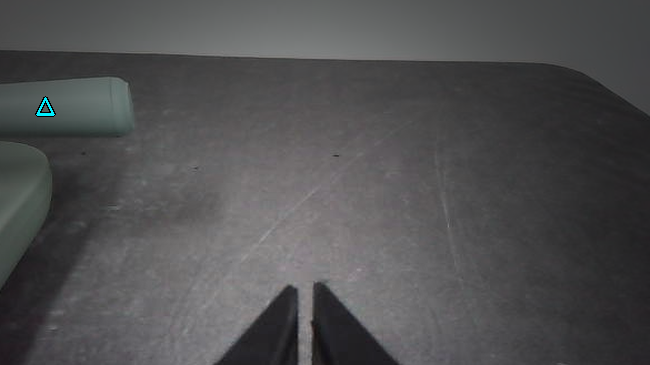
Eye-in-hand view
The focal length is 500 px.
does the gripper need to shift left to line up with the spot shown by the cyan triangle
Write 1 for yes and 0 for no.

1

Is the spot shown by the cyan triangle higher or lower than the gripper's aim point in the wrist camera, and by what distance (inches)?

up: 0.6 inches

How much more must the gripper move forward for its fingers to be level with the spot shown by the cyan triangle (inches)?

5.7 inches

